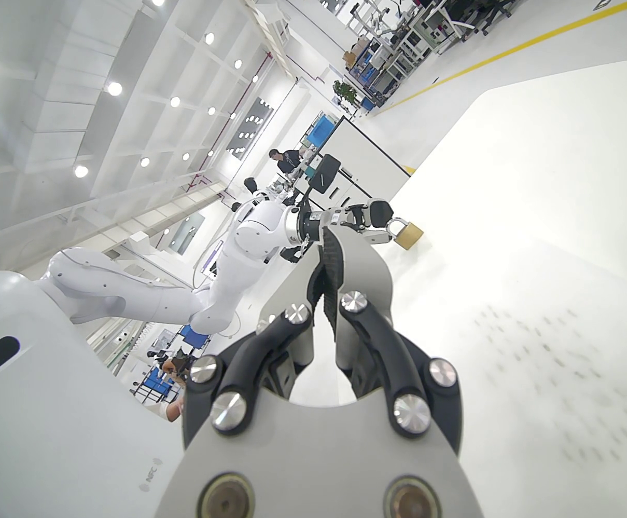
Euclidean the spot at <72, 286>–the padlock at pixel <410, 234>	0.62 metres
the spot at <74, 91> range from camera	2.46 metres
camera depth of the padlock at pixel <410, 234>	0.44 metres
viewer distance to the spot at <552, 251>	0.22 metres
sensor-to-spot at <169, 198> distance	5.48 metres
